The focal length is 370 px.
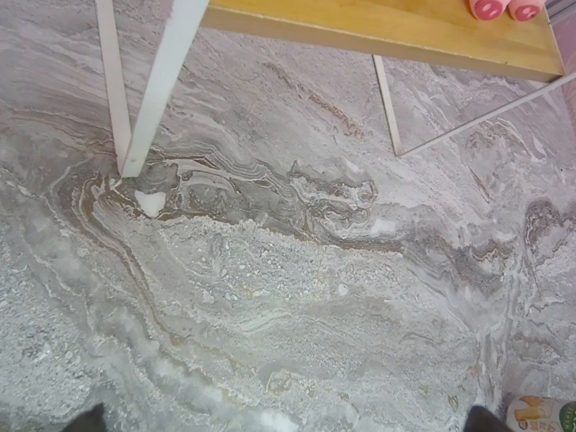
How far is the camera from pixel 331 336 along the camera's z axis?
32.1cm

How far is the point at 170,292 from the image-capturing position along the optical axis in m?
0.261

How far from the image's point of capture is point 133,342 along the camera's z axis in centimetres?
24.2

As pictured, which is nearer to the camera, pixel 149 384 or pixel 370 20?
pixel 370 20

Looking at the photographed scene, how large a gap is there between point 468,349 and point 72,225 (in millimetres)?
394

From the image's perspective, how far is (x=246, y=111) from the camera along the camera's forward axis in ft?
1.069

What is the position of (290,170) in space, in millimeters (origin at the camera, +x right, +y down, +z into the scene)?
(2, -38, 336)

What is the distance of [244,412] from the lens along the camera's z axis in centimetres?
26.9

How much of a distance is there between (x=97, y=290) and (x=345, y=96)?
28.7 cm

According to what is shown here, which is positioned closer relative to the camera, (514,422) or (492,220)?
(514,422)

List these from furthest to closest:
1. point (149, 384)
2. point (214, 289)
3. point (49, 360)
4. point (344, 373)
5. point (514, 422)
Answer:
1. point (514, 422)
2. point (344, 373)
3. point (214, 289)
4. point (149, 384)
5. point (49, 360)

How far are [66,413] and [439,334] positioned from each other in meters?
0.333

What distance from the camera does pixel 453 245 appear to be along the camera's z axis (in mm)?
429

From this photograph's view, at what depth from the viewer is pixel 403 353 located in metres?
0.357

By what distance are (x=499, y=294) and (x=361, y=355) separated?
22.9 cm

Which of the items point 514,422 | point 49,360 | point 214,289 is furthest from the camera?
point 514,422

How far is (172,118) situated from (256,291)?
14.3 centimetres

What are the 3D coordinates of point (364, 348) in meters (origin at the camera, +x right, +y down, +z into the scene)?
(0.068, 0.111, 0.336)

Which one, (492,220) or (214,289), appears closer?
(214,289)

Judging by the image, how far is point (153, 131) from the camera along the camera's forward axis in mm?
201

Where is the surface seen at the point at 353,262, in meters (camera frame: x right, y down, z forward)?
(0.061, 0.041, 0.350)

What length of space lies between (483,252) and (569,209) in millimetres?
255

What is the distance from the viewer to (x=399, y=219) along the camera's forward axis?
15.52 inches
